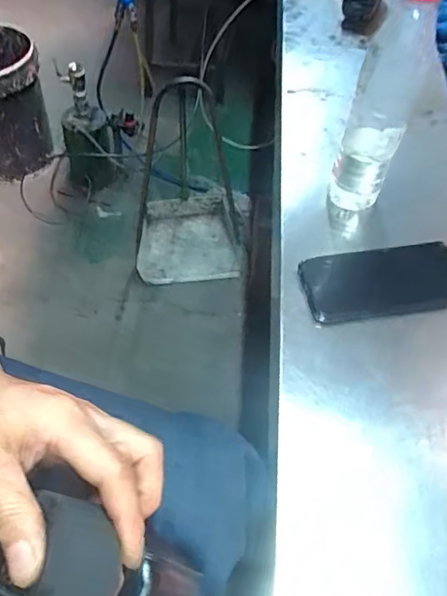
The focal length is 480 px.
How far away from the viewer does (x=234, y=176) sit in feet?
5.629

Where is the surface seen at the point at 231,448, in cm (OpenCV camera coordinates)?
(0.5, 11.9, 36.5)

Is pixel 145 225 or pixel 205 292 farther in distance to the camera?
pixel 145 225

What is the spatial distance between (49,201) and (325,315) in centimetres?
157.4

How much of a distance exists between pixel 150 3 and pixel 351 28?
1.713 metres

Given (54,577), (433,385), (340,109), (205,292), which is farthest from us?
(205,292)

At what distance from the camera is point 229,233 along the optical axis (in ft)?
5.735

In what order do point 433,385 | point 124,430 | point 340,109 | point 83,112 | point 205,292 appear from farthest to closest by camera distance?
point 83,112
point 205,292
point 340,109
point 433,385
point 124,430

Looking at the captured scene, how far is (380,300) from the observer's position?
0.512 meters

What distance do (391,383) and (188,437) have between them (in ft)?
0.709

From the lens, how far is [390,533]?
37.5 cm

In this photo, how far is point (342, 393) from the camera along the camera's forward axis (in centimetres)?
45.1

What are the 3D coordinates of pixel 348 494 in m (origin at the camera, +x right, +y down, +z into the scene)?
(0.103, 0.165, 0.393)

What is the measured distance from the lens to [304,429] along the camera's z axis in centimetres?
42.7

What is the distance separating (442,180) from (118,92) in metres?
1.465

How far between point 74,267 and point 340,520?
1459 millimetres

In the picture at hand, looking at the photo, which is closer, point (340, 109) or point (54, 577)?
point (54, 577)

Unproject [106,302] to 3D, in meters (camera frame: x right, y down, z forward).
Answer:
(-0.389, 0.023, 1.566)

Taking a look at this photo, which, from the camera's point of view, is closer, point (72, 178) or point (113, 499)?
point (113, 499)

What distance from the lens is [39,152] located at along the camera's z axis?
1817 mm

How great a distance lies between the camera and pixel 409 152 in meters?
0.660

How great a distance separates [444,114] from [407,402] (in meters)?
0.503

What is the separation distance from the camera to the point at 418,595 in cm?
34.7
